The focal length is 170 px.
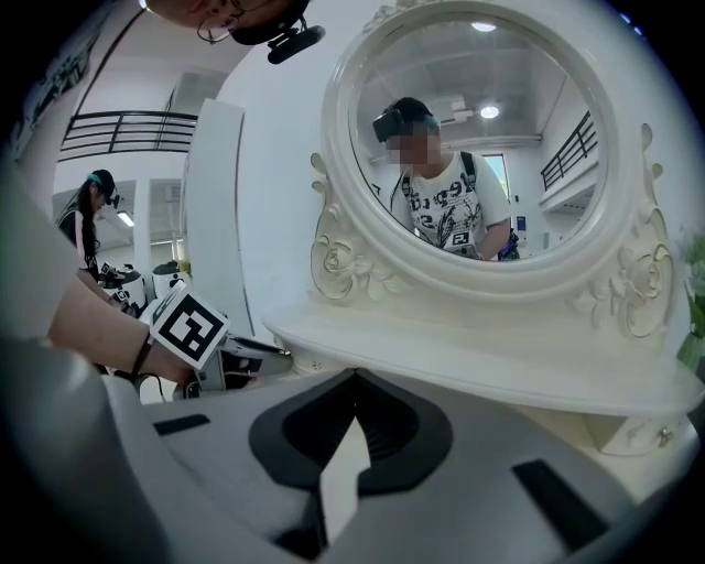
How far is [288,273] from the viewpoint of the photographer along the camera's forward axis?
1.705ft

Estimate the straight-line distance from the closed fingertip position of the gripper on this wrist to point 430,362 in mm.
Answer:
105

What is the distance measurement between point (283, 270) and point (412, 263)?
445mm

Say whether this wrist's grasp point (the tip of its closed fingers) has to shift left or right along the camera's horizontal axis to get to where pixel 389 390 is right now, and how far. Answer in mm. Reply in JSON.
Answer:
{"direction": "right", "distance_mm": 24}

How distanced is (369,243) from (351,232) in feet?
0.136

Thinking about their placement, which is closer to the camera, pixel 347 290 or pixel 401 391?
pixel 401 391

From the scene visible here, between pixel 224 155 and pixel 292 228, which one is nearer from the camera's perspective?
pixel 292 228

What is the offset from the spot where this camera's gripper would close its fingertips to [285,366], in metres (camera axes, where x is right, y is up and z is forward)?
(-0.102, -0.074, 0.128)

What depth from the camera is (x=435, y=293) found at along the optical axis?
22.3 centimetres

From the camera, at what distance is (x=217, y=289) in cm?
69.4

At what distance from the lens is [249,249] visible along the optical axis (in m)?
0.687

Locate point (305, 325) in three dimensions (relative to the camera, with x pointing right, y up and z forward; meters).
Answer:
(-0.081, -0.066, 0.261)

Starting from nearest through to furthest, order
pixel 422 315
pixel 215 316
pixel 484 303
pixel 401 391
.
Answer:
pixel 401 391 < pixel 215 316 < pixel 484 303 < pixel 422 315

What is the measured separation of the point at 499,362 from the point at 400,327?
144 millimetres

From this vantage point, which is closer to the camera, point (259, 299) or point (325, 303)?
point (325, 303)

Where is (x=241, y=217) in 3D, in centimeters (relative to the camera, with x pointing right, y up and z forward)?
(-56.3, 33.4, 69.9)

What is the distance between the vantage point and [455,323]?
0.701ft

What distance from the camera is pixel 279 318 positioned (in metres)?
0.293

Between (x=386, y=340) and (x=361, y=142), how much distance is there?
0.345m

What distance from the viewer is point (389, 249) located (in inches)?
9.44

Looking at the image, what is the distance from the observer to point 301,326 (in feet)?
0.841

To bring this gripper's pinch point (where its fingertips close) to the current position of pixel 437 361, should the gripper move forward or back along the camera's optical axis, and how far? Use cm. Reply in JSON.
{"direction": "forward", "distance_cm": 5.3}

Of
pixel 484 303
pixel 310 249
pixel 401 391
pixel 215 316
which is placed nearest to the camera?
pixel 401 391

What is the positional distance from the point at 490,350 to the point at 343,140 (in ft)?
1.334

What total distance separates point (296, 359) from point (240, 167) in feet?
3.182

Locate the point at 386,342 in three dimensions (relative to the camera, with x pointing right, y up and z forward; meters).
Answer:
(0.040, -0.074, 0.209)

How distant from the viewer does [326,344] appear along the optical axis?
20.4 centimetres
